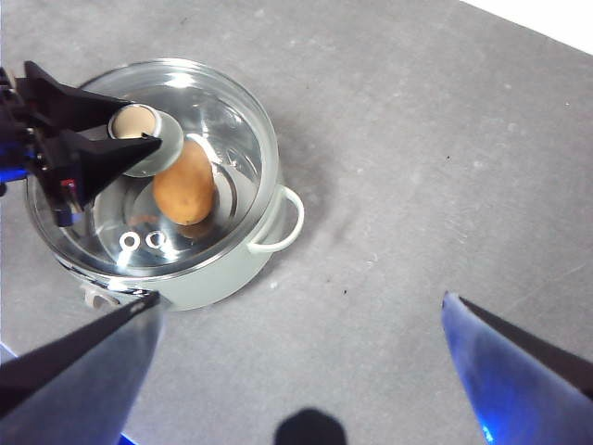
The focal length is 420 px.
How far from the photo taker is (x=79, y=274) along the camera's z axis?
15.12 inches

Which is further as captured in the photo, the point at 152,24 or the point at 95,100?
the point at 152,24

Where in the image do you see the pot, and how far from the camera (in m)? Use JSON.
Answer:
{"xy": [223, 279], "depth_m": 0.421}

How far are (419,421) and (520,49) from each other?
0.561 m

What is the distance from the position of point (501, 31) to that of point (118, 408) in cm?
75.9

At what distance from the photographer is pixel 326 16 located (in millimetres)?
673

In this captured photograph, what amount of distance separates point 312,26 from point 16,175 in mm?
509

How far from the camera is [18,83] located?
31.9 centimetres

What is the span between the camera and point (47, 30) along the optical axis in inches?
25.75

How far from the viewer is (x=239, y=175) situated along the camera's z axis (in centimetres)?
52.9

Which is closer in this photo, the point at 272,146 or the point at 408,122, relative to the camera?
the point at 272,146

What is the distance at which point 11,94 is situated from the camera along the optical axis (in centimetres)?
29.6

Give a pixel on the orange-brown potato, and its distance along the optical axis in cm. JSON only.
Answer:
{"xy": [183, 182], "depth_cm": 43.5}

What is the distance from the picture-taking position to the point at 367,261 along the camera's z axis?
1.688ft

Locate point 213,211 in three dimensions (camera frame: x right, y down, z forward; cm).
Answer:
(-10.9, -1.1, 50.4)

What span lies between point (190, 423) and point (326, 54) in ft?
1.749

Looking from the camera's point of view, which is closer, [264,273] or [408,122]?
[264,273]

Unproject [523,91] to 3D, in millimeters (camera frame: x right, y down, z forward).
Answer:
(323, -191, 616)

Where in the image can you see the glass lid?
[233,111]

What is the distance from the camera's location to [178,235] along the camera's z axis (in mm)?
498
